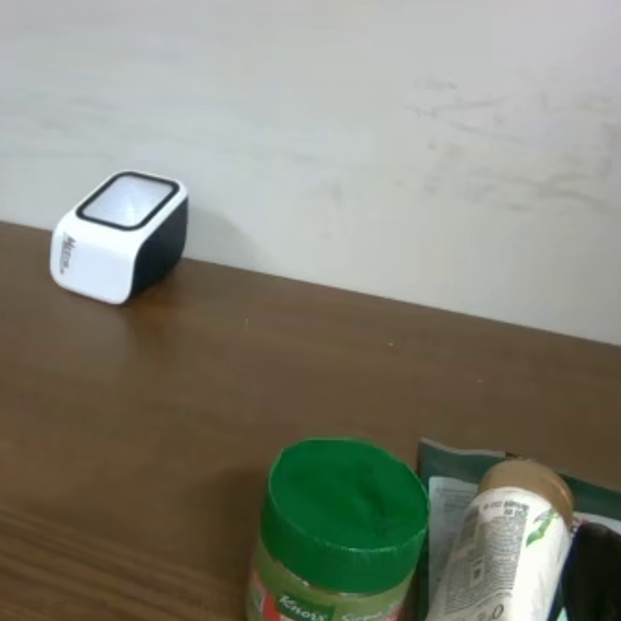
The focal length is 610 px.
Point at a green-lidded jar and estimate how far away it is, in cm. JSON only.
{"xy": [347, 500], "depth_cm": 23.6}
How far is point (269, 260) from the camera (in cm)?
64.9
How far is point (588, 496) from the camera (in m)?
0.381
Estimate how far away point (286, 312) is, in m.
0.574
